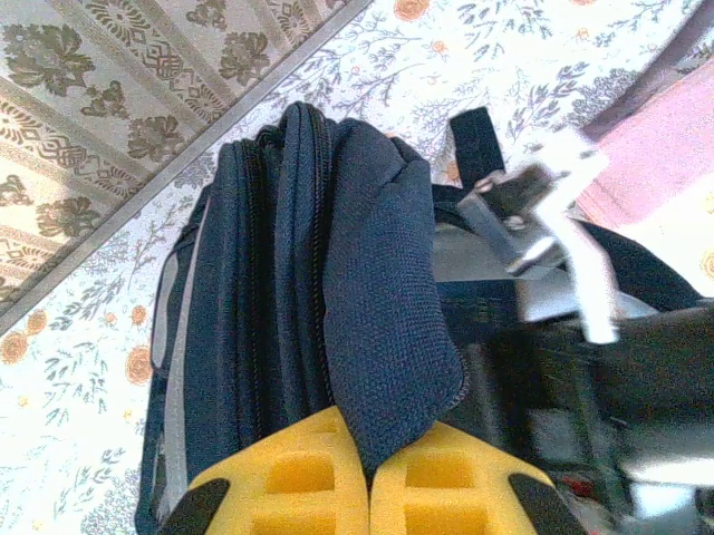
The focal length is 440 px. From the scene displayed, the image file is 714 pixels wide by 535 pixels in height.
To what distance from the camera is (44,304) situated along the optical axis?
0.519 meters

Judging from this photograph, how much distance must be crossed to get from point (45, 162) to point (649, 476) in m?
0.548

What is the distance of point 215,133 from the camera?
0.526 metres

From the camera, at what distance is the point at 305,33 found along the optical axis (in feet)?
1.731

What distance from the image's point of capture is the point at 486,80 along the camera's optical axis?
0.447 m

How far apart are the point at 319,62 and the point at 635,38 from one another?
0.327 metres

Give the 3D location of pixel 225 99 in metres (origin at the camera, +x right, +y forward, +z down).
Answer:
(-0.164, 0.527, -0.205)

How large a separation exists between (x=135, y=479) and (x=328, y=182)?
462 millimetres

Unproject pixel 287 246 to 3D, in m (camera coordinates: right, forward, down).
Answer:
(-0.019, 0.110, -0.005)

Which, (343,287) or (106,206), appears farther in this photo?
(106,206)

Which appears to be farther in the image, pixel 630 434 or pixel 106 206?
pixel 106 206

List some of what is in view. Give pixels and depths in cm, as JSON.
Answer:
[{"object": "pink box", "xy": [653, 139], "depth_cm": 39.4}]

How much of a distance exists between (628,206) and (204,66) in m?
0.456

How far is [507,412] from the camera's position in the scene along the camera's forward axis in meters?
0.161

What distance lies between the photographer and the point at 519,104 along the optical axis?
433 mm

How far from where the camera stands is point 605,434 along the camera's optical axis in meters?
0.135

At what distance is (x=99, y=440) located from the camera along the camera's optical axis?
45.9cm

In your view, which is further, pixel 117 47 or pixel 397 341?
pixel 117 47
